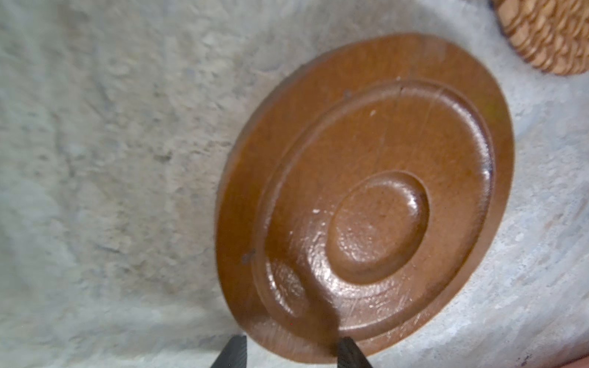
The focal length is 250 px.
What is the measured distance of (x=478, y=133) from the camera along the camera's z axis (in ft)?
0.29

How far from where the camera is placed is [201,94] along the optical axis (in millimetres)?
66

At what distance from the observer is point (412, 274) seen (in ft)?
0.34

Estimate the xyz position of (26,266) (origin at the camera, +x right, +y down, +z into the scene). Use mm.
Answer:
(-73, 21, 65)

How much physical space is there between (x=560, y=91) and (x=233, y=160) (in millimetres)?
129

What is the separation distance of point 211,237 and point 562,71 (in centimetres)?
13.4

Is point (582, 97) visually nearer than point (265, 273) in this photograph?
No

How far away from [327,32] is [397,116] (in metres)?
0.03

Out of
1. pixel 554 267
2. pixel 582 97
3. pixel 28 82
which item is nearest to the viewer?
pixel 28 82

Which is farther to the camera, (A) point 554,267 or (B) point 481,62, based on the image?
(A) point 554,267

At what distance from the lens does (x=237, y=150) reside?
0.226 feet

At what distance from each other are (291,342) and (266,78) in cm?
8.7

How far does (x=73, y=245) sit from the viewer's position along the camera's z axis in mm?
67

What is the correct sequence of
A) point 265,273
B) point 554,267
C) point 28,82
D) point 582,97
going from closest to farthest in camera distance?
point 28,82
point 265,273
point 582,97
point 554,267

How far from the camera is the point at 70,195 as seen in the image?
0.06m

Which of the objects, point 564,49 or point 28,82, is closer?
point 28,82

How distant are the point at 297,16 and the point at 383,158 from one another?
4.4cm

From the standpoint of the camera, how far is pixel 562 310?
0.17m

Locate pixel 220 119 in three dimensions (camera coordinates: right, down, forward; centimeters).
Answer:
(-2.0, -1.6, 6.9)

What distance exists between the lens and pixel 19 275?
0.07 meters

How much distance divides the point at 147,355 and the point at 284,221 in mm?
68

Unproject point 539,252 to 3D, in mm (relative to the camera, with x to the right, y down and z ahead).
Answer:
(136, 36, 135)

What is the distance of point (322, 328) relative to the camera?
9.5 cm
